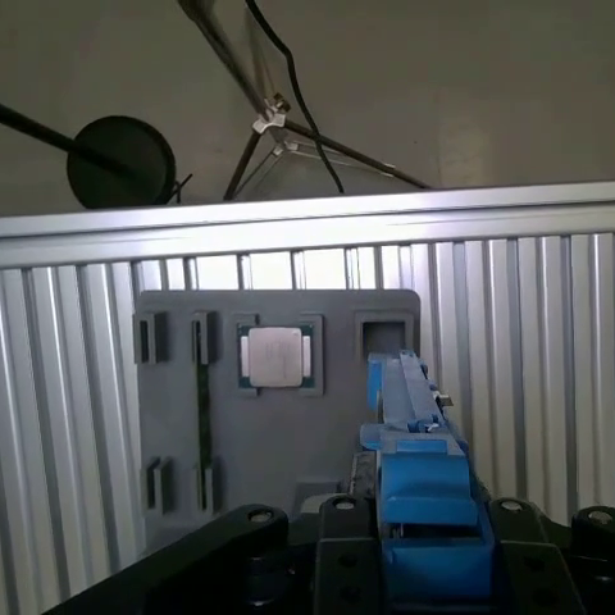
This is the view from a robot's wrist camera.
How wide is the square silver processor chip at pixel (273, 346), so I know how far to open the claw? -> Measured across, the square silver processor chip at pixel (273, 346) comes to 1.5 in.
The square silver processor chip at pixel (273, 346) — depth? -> The square silver processor chip at pixel (273, 346) has a depth from the camera of 14.0 in.
